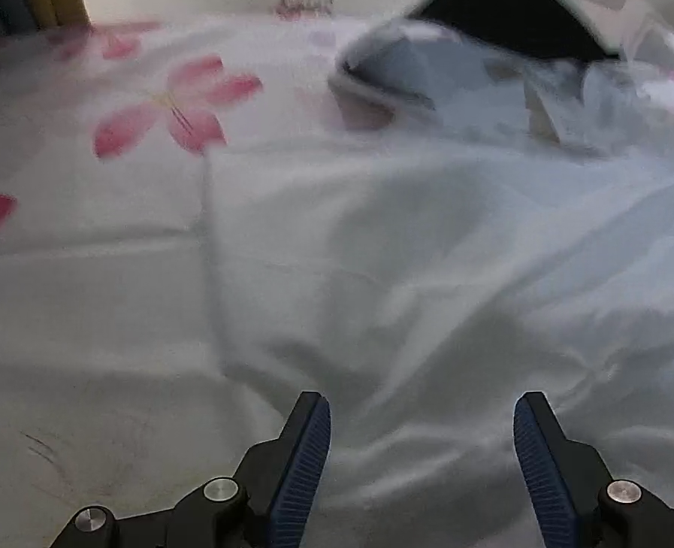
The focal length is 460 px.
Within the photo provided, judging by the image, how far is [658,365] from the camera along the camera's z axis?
162mm

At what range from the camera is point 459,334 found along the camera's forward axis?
0.16m

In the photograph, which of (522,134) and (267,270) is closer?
(267,270)

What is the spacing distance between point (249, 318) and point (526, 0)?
0.27 metres

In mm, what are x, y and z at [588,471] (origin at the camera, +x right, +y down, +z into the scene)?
(47, 39, 74)

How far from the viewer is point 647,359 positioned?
0.16 m

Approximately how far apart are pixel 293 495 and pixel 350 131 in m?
0.19

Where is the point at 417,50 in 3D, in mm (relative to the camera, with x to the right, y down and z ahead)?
(43, -131, 248)

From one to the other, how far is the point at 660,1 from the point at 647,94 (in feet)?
6.41

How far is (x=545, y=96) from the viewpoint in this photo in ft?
0.81

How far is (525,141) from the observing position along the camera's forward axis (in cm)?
23.1

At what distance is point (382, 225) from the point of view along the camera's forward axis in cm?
19.1

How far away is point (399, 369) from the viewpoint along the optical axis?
15.1 cm

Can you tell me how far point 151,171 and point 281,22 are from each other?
18.4 centimetres

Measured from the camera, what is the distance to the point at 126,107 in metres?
0.23

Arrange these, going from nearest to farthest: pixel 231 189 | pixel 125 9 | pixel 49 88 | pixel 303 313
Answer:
pixel 303 313, pixel 231 189, pixel 49 88, pixel 125 9

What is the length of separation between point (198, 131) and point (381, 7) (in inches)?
65.38

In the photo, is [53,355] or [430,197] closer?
[53,355]

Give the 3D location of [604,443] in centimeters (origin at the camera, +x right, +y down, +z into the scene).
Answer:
(9.4, 6.3, 14.0)

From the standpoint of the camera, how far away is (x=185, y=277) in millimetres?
164

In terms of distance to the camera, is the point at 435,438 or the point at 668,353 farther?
the point at 668,353

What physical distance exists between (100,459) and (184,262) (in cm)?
7.7

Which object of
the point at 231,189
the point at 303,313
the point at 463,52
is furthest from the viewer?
the point at 463,52
